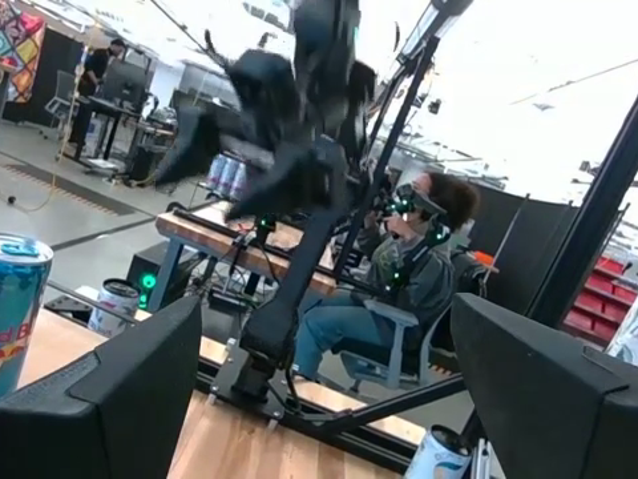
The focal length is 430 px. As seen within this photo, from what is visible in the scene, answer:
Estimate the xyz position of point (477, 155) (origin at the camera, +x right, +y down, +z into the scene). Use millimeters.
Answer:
(1726, -923, 4852)

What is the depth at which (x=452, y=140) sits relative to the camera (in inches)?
192.97

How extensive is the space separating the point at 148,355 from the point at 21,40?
238.97 inches

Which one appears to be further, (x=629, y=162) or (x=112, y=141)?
(x=112, y=141)

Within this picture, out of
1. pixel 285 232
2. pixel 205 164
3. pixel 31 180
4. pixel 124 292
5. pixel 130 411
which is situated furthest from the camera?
pixel 31 180

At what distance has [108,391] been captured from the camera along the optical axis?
0.195 ft

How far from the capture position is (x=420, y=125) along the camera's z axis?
4915 millimetres

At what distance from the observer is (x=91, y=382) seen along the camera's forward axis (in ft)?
0.200

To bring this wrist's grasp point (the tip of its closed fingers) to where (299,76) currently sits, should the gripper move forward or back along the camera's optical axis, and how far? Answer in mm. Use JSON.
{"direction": "forward", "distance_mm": 288}

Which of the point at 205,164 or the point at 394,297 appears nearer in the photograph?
the point at 205,164

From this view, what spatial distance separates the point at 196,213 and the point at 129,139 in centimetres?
400.2

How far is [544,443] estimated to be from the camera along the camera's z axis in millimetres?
76

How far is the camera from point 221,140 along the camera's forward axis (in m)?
0.408

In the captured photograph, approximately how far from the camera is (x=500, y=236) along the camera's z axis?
3.735 metres

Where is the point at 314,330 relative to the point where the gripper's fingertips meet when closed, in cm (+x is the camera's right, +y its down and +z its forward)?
(-2.3, 35.0, 164.3)

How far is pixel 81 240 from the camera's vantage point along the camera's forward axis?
327.8 cm

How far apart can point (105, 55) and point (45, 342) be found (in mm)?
5509

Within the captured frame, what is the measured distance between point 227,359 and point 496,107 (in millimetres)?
4651

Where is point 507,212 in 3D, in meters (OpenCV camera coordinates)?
(1.570, -0.228, 3.738)

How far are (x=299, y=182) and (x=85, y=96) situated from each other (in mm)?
5642

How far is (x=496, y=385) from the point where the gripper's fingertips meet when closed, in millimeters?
41

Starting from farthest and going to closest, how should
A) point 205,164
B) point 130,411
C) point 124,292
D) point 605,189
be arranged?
point 605,189, point 124,292, point 205,164, point 130,411

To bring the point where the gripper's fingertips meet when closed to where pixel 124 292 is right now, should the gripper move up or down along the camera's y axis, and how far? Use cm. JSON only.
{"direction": "down", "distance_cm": 5.3}

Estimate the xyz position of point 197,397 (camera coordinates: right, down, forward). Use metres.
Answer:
(-0.198, 0.256, 0.683)

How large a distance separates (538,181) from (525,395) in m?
5.172

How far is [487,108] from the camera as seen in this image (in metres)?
4.684

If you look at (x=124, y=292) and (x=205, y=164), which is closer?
(x=205, y=164)
